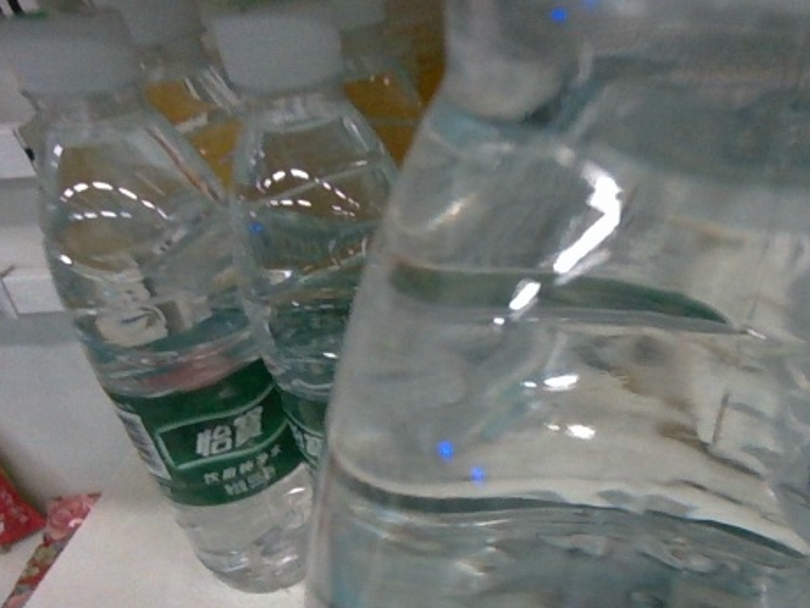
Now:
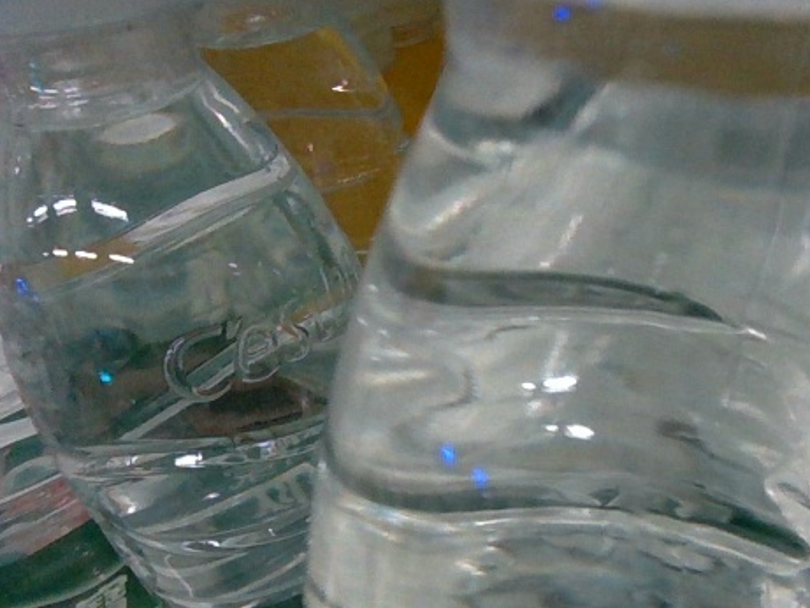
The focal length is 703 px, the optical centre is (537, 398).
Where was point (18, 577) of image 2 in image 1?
[205, 397]
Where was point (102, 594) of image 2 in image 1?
[248, 416]
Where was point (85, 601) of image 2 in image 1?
[239, 419]
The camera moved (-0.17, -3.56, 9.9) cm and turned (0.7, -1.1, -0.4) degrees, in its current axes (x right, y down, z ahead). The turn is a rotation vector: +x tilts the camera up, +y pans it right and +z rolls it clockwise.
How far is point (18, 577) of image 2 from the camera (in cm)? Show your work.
Match in image 1: (205, 397)
Lens distortion: small
Corrected for the turn = (205, 397) rotated by (-0.7, 1.1, 0.4) degrees = (221, 403)
Parallax in x = 221 − 18 = 203 px
Pixels from centre = 221 − 537 = -316 px
Depth = (focal length × move right − pixels from centre × move ahead) / parallax = (703 × (-0.17) − (-316) × 9.9) / 203 = (-119.51 − (-3128.4)) / 203 = 3008.89 / 203 = 14.8 cm
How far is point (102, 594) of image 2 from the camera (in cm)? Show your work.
Match in image 1: (248, 416)
Lens distortion: small
Corrected for the turn = (248, 416) rotated by (-0.7, 1.1, 0.4) degrees = (263, 422)
Parallax in y = 422 − 594 = -172 px
Pixels from centre = 422 − 398 = 24 px
Depth = (focal length × move down − pixels from centre × move ahead) / parallax = (703 × (-3.56) − 24 × 9.9) / (-172) = (-2502.68 − 237.6) / (-172) = -2740.28 / (-172) = 15.9 cm
